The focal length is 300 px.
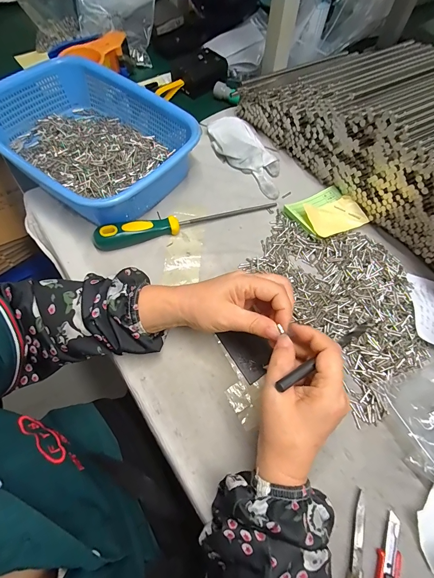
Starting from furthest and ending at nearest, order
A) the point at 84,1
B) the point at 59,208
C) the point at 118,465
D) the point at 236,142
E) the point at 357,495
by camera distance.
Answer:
the point at 84,1, the point at 236,142, the point at 59,208, the point at 118,465, the point at 357,495

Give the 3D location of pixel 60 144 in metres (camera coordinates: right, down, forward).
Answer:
(-0.233, -0.215, 0.454)

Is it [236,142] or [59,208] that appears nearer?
[59,208]

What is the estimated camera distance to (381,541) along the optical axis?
0.265 m

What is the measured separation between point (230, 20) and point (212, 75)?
0.581 feet

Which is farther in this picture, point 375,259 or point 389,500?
point 375,259

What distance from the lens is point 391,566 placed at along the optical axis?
255 mm

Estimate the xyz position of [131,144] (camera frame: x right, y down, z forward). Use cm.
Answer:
(-12.8, -21.7, 45.5)

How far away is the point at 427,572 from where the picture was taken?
261mm

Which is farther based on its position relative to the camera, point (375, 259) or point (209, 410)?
point (375, 259)

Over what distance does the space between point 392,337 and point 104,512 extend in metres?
0.326

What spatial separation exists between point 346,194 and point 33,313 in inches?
16.44

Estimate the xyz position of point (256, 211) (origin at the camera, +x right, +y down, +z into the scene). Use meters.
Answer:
(0.057, -0.110, 0.436)

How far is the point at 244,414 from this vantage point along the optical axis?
311 mm

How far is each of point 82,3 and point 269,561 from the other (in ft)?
2.833

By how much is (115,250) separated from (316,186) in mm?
318

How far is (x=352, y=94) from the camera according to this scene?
377 millimetres

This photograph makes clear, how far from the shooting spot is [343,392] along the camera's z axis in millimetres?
231

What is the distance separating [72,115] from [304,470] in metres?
0.593

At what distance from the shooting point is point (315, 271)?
398 mm

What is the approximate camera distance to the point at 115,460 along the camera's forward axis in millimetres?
377

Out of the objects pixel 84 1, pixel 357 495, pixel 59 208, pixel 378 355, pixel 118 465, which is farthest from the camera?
pixel 84 1

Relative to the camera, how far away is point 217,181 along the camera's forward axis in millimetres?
459
